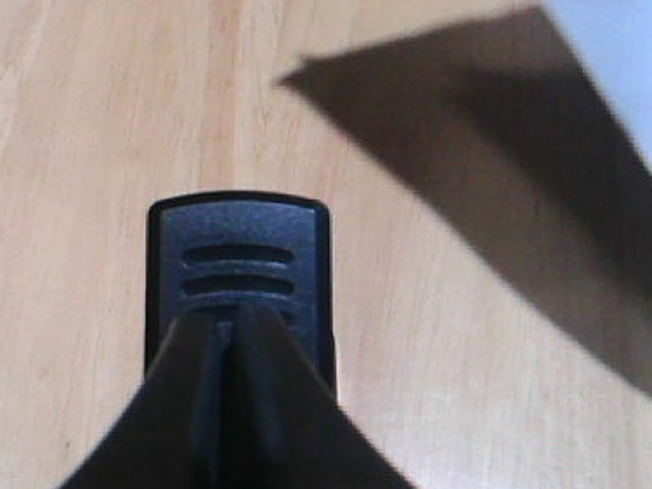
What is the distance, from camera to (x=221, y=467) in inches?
3.55

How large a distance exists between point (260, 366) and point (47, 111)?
0.635ft

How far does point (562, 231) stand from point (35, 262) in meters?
0.15

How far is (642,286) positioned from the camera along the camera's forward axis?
0.793 feet

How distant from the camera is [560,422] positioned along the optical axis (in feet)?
0.75

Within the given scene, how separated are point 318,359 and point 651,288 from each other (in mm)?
132

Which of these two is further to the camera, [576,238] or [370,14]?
[370,14]

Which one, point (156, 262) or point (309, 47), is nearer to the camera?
point (156, 262)

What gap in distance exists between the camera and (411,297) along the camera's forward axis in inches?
9.49

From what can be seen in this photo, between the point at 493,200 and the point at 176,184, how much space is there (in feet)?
0.30

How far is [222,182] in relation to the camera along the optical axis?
254 millimetres

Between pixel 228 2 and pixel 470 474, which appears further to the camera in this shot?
pixel 228 2

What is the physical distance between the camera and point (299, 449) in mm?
84

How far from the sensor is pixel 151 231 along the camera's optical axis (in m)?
0.15

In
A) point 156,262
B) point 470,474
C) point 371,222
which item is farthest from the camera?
point 371,222

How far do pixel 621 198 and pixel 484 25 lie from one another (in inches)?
2.74

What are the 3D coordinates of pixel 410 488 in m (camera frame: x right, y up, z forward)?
(0.007, -0.021, 0.080)

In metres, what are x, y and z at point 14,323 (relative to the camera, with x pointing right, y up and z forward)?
(-0.087, -0.022, 0.237)

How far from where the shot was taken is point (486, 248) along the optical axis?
247 millimetres

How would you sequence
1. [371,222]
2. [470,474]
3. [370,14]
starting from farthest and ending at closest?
[370,14], [371,222], [470,474]

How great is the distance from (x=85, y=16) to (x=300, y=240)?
0.17m

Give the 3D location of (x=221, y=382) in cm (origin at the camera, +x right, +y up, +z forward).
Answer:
(-1.2, -1.5, 9.7)

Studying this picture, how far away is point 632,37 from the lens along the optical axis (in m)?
0.16
